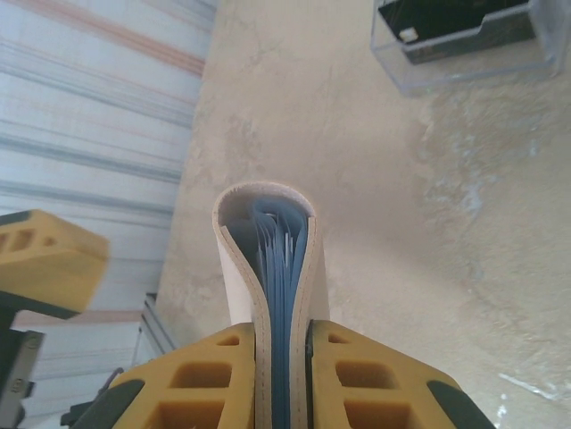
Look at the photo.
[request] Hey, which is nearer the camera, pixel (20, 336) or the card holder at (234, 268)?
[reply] The card holder at (234, 268).
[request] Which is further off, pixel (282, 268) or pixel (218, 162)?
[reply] Pixel (218, 162).
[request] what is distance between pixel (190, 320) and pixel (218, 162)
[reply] ~24.8 cm.
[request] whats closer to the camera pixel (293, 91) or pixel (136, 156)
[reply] Pixel (293, 91).
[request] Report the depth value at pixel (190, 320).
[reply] ~54.3 cm.
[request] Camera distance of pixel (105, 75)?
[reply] ~61.3 cm.
